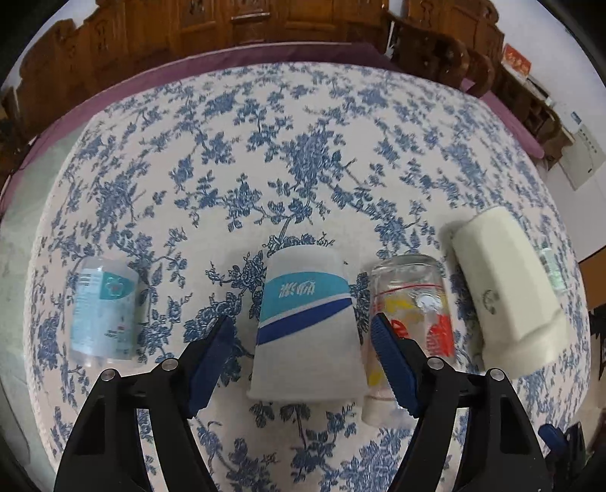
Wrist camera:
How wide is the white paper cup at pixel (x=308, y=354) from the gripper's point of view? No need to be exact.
50 mm
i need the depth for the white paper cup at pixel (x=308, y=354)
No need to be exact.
101 mm
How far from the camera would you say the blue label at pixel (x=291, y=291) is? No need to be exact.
118 mm
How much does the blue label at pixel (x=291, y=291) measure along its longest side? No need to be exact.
44 mm
